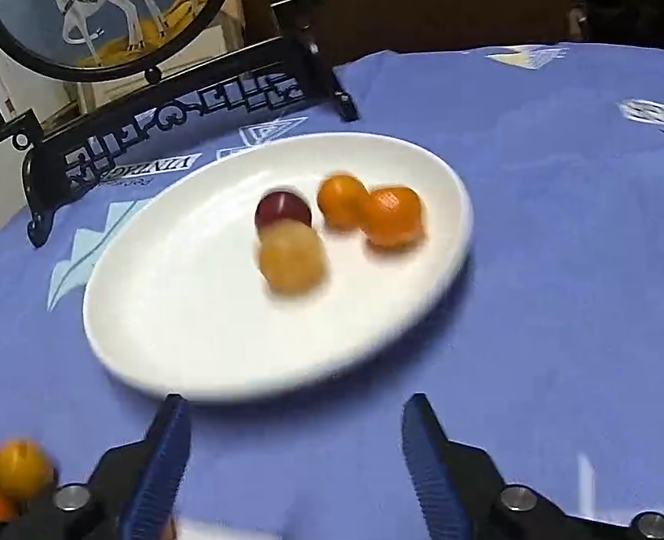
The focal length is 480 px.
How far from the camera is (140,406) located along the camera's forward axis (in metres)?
0.260

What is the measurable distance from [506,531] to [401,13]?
123.5 centimetres

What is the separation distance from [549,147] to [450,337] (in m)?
0.212

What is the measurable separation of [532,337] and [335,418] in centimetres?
10.8

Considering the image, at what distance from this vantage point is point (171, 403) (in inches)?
4.34

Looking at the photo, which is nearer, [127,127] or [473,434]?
[473,434]

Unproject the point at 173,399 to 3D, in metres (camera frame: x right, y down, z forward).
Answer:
(-0.039, 0.032, 0.112)

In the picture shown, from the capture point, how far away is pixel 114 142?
518 millimetres

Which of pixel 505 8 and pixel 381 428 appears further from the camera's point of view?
pixel 505 8

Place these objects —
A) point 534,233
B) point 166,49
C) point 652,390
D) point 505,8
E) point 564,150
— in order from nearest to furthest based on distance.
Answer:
1. point 652,390
2. point 534,233
3. point 564,150
4. point 166,49
5. point 505,8

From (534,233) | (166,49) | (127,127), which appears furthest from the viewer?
(127,127)

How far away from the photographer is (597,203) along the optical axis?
293 mm

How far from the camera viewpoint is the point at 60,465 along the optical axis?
0.770 ft

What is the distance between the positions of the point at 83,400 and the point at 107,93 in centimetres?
140.3

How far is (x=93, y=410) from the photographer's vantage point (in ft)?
0.867

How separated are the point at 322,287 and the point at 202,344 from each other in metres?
0.081

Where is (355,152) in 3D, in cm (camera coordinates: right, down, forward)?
(1.9, -9.2, 37.3)

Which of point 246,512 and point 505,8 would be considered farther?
point 505,8

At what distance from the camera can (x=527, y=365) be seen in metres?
0.221

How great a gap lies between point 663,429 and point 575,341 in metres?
0.067

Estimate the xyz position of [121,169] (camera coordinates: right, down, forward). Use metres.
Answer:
(-0.255, -0.124, 0.541)

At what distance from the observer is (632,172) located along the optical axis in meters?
0.307

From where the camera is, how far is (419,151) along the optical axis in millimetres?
334
